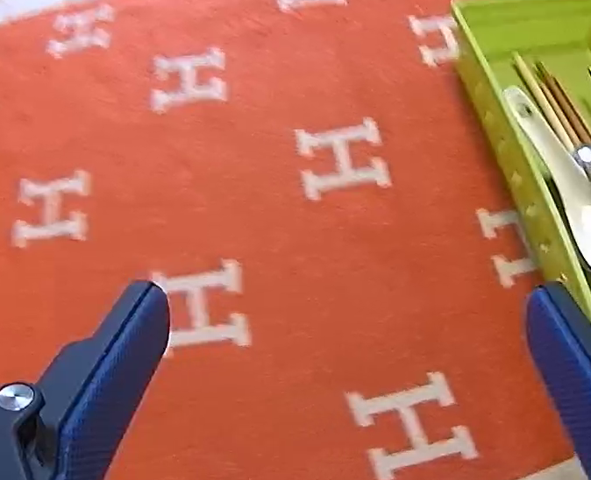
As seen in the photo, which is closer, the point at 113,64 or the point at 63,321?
the point at 63,321

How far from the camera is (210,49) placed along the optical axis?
36.5 cm

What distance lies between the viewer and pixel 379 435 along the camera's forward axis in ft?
0.835

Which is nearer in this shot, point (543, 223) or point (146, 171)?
point (543, 223)

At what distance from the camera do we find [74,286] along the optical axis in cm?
29.8

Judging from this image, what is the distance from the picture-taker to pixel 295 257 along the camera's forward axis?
0.296 metres

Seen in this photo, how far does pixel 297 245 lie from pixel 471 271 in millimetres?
96

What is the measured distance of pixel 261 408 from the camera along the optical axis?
265 mm

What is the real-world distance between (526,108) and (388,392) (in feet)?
0.657

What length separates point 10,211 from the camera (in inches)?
12.65

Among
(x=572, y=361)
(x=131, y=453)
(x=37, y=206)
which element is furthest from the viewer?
(x=37, y=206)

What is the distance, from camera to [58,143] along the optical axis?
0.341 m

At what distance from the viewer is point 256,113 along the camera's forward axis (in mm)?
338

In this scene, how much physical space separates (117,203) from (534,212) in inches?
9.56

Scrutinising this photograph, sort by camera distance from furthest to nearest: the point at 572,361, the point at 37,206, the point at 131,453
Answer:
the point at 37,206, the point at 131,453, the point at 572,361

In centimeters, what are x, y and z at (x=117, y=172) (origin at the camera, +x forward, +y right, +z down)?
(32.7, -11.3, -3.9)

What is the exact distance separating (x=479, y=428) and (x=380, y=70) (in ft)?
0.769

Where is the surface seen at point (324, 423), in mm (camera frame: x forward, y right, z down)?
(260, 13, 92)

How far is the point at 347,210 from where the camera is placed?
0.306m

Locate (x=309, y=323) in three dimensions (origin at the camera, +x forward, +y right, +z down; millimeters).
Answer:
(281, 7, 44)

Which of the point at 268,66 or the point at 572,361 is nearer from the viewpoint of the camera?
the point at 572,361

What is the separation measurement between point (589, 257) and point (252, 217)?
19.7 centimetres
